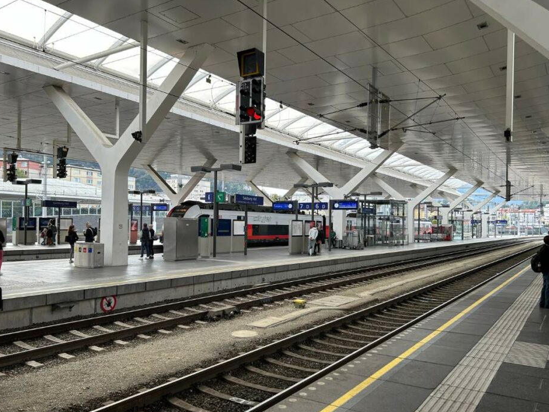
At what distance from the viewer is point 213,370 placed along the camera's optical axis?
5015mm

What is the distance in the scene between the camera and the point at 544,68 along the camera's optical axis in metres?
13.1

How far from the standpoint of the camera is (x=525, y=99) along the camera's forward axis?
16.4 meters

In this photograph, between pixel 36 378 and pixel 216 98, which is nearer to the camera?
pixel 36 378

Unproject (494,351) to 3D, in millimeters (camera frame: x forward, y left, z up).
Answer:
(5631, -2791, -1849)

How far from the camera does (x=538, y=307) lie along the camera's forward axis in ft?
29.4

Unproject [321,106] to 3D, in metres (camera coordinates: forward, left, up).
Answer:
(18.04, -1.90, 4.05)

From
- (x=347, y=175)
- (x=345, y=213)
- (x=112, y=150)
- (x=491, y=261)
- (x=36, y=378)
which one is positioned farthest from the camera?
(x=347, y=175)

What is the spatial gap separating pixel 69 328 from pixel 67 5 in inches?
283

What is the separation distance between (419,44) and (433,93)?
4751mm

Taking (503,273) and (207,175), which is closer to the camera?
(503,273)

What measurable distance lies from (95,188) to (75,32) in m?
34.8

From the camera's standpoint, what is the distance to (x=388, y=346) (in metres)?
5.80

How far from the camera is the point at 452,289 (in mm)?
13107

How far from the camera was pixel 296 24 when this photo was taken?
1088 cm

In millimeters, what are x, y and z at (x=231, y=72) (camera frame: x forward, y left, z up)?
(14267, 1384, 4326)

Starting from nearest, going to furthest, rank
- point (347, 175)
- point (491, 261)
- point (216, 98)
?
1. point (216, 98)
2. point (491, 261)
3. point (347, 175)

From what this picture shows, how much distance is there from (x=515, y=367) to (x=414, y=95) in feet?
42.8

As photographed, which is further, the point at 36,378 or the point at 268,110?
the point at 268,110

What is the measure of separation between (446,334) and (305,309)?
3.76 m

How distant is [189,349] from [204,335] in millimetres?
882

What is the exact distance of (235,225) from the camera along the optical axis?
71.4ft

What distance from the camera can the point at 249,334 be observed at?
24.1ft
